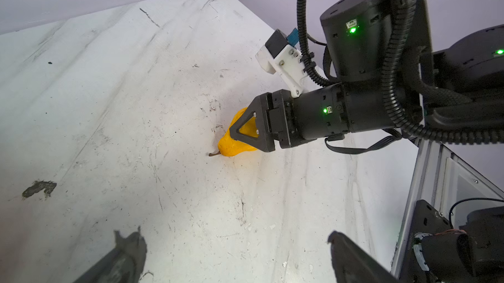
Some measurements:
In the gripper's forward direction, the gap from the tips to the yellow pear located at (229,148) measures 196 mm.
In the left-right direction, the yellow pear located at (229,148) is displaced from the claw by 18 mm to the left.
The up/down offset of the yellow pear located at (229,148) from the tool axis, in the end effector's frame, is 60 mm down.
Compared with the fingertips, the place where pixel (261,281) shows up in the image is lower.
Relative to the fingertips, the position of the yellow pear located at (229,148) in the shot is higher.
